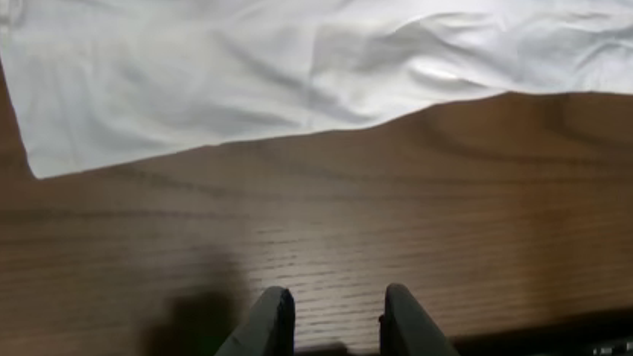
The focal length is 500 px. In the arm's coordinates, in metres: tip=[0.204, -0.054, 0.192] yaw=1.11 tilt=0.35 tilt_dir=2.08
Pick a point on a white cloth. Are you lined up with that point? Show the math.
White cloth: at (239, 0)
Going straight down, the gripper lands at: (255, 139)
Gap right in the picture: about -0.009 m
Gap up in the picture: about 0.075 m
Picture right, in the arm's axes = (cos(yaw), sin(yaw)) = (cos(1.11), sin(1.11)) = (0.445, 0.896)
Picture up, in the arm's axes = (-sin(yaw), cos(yaw)) = (-0.896, 0.445)
Move = gap right * picture right + gap up * picture up = -0.009 * (0.445, 0.896) + 0.075 * (-0.896, 0.445) = (-0.071, 0.025) m
Target = tip + move = (0.204, -0.054) + (-0.071, 0.025) = (0.133, -0.029) m
Distance to move = sqrt((-0.071)^2 + 0.025^2) = 0.075 m
Lined up (within 0.02 m)? 0.075 >= 0.02, so no
